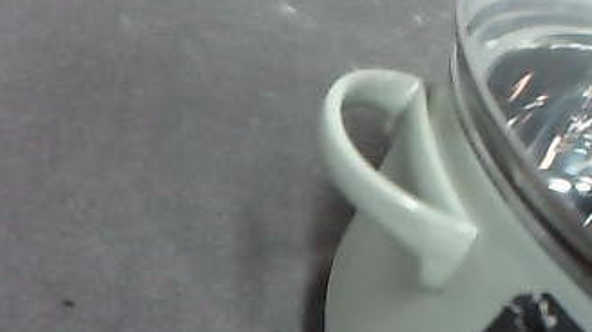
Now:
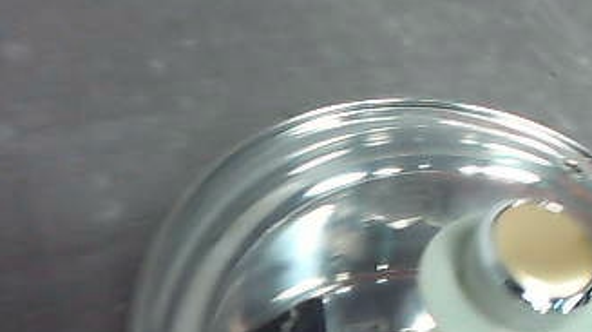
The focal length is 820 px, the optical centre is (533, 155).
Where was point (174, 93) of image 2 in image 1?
[425, 30]
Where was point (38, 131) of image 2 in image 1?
[311, 9]
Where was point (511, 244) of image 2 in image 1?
out of view
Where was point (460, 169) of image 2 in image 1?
out of view
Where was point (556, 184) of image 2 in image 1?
out of view
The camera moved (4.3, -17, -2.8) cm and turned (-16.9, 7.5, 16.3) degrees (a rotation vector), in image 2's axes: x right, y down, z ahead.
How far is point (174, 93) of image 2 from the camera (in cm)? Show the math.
Match in image 1: (425, 30)
Lens distortion: small
With the camera's turn undone = (425, 30) rotated by (16.9, -7.5, -16.3) degrees = (227, -184)
Shift in y = -184 − 93 = -277 px
Pixels from centre = -184 − 155 = -339 px
Depth = (focal length × move down − pixels from centre × move ahead) ÷ shift = (820 × (-17) − (-339) × (-2.8)) ÷ (-277) = (-13940 − 949.2) ÷ (-277) = -14889.2 ÷ (-277) = 53.8 cm
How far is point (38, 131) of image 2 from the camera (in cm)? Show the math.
Match in image 1: (311, 9)
Lens distortion: small
With the camera's turn undone = (311, 9) rotated by (16.9, -7.5, -16.3) degrees = (89, -175)
Shift in y = -175 − 131 = -306 px
Pixels from centre = -175 − 155 = -330 px
Depth = (focal length × move down − pixels from centre × move ahead) ÷ shift = (820 × (-17) − (-330) × (-2.8)) ÷ (-306) = (-13940 − 924) ÷ (-306) = -14864 ÷ (-306) = 48.6 cm
